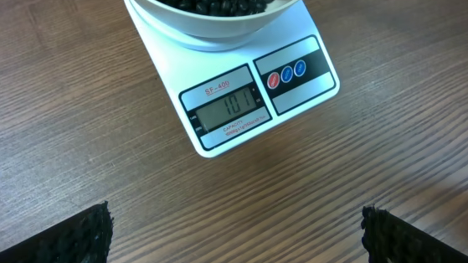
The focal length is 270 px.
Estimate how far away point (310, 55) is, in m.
0.256
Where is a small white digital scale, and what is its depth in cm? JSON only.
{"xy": [245, 81], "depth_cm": 24.3}
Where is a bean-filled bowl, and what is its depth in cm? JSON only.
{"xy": [213, 6], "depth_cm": 20.6}
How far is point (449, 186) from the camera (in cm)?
29.2
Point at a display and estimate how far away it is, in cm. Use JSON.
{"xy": [236, 104], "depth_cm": 24.2}
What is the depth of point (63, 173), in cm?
22.8
